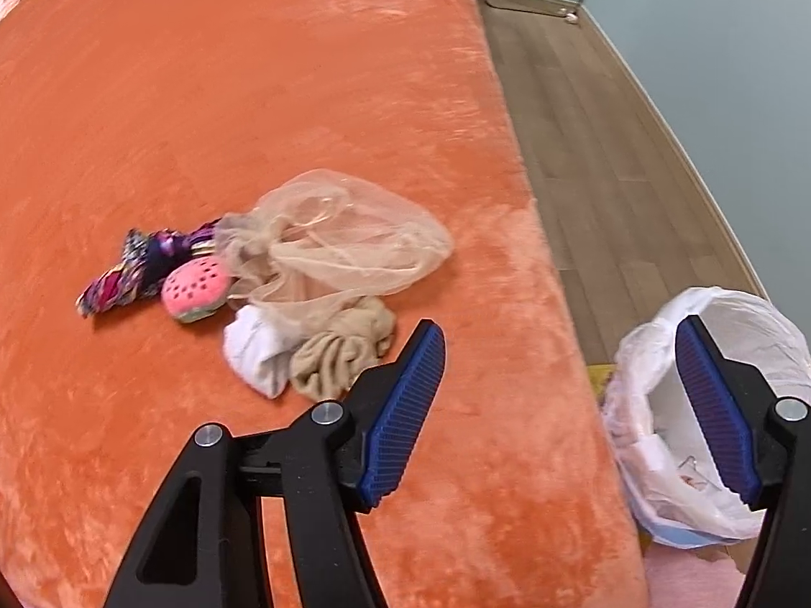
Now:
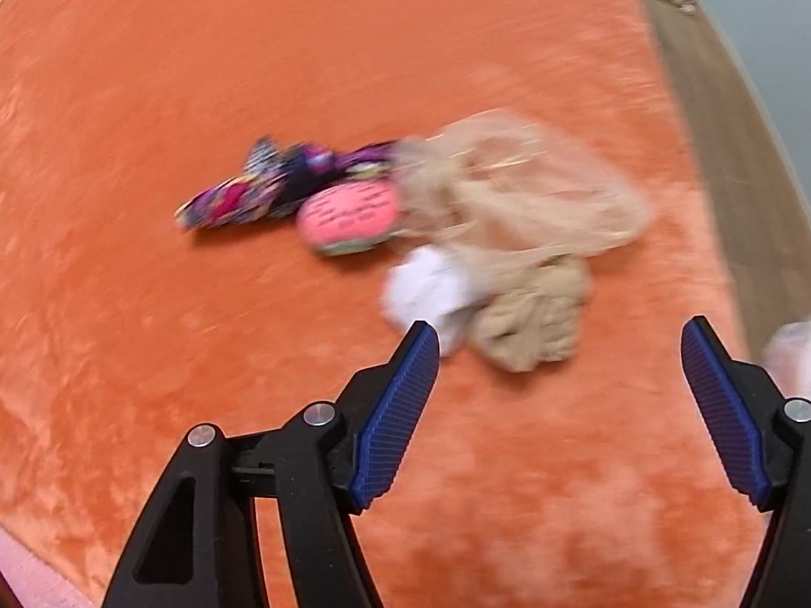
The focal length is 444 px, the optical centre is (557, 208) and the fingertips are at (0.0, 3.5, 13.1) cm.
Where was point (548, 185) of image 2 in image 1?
[362, 233]
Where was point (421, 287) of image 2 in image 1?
[245, 341]
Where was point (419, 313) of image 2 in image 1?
[245, 363]
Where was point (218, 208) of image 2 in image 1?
[103, 295]
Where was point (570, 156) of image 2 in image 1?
[378, 202]
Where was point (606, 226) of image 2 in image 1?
[400, 265]
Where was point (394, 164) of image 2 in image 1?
[218, 239]
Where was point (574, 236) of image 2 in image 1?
[371, 278]
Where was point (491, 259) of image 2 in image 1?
[296, 310]
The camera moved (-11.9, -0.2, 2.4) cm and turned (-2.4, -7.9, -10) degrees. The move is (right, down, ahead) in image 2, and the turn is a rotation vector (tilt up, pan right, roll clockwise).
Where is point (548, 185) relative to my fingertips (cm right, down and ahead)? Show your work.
Match in image 1: (362, 233)
Lens distortion: too large to triangulate
Depth by eye ≈ 36.5 cm
Right of the camera = (x − centre x) × depth / focal length = (548 − 557) × 36.5 / 444 = -0.7 cm
Down from the camera = (y − centre y) × depth / focal length = (185 − 208) × 36.5 / 444 = -1.9 cm
From the fingertips = (right, down, depth) − fingertips = (-0.7, -1.9, 36.5) − (0.0, 3.5, 13.1) = (-0.7, -5.4, 23.4) cm
Between the fingers? no
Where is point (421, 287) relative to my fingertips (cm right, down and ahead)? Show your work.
Match in image 1: (245, 341)
Lens distortion: too large to triangulate
Depth by eye ≈ 26.3 cm
Right of the camera ≈ -8.4 cm
Down from the camera ≈ 4.9 cm
From the fingertips = (right, down, depth) − fingertips = (-8.4, 4.9, 26.3) − (0.0, 3.5, 13.1) = (-8.4, 1.4, 13.2) cm
Between the fingers? no
